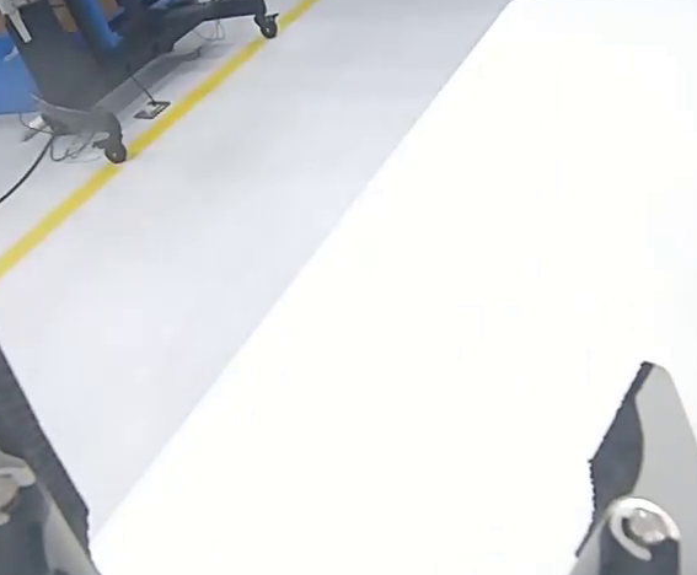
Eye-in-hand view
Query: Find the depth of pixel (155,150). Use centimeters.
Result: 208.7
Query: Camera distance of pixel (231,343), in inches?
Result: 51.7
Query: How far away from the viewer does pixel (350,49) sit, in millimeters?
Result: 2332
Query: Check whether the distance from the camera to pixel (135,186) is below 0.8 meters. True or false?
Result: False.
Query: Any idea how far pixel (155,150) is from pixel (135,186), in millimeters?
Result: 220
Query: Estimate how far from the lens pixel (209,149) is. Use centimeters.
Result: 200.3
